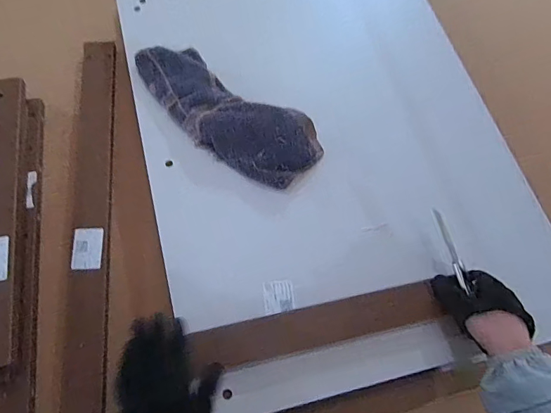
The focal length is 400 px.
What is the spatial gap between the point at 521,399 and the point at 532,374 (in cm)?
2.8

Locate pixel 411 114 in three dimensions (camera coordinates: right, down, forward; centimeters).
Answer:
(22.3, -15.2, 69.4)

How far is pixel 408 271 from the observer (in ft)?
1.837

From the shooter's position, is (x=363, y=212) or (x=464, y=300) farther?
(x=363, y=212)

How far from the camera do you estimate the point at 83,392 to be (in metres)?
0.486

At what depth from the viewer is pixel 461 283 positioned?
524 mm

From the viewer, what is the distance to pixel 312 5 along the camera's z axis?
769 mm

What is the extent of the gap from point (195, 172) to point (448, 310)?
386 millimetres

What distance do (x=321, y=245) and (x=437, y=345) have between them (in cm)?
19.4

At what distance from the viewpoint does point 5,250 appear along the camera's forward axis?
502mm

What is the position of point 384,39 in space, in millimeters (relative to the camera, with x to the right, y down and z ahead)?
(198, -305, 767)

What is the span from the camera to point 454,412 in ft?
1.956

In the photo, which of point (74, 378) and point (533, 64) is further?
point (533, 64)

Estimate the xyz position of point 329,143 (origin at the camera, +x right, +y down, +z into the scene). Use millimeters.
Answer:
(79, -94, 618)

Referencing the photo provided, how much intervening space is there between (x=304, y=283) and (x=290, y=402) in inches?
5.87

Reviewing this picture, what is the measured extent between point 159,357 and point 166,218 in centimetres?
19.1

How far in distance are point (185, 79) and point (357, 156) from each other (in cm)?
28.1

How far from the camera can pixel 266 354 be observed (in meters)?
0.509

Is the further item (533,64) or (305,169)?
(533,64)

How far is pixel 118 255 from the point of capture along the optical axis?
57.0 cm

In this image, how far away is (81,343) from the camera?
1.667 feet
